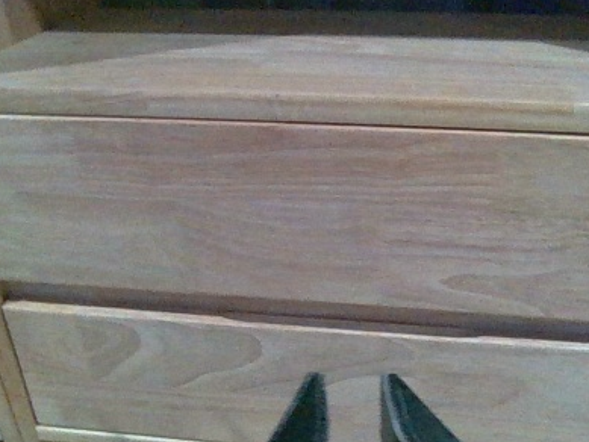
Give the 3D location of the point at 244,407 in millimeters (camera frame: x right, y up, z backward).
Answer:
(-41, -153, -485)

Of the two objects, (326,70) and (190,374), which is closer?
(326,70)

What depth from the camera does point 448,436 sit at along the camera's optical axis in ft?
0.262

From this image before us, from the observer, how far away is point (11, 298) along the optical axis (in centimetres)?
47.4

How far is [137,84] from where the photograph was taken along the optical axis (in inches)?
14.92

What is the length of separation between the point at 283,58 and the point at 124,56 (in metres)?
0.116

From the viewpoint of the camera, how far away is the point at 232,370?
465 mm

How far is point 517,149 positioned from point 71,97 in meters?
0.266

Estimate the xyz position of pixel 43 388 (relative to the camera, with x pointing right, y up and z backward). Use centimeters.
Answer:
(-21.5, -14.3, -50.7)

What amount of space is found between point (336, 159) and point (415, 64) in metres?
0.105

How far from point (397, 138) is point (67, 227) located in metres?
0.231

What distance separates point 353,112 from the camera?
1.151 ft

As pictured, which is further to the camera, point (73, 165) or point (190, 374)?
point (190, 374)

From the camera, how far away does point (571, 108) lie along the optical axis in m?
0.335

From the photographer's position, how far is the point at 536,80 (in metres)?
0.377

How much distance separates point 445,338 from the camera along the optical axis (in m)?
0.428

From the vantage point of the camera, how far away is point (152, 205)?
39.6 cm

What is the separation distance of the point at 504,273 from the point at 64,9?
452 mm

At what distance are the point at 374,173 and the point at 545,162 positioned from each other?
98mm

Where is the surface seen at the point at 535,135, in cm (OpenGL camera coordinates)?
(13.5, 4.8, -34.1)
